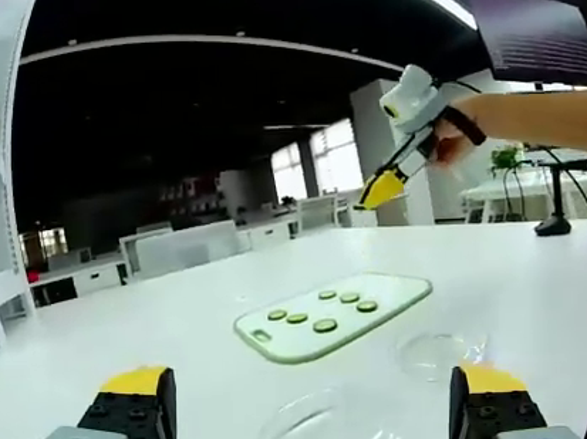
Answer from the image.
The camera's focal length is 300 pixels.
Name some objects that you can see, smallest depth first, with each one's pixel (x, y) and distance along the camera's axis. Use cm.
1. clear plastic lid: [427, 357], 26.3 cm
2. white cutting board: [282, 331], 38.8 cm
3. green potted plant: [502, 158], 244.1 cm

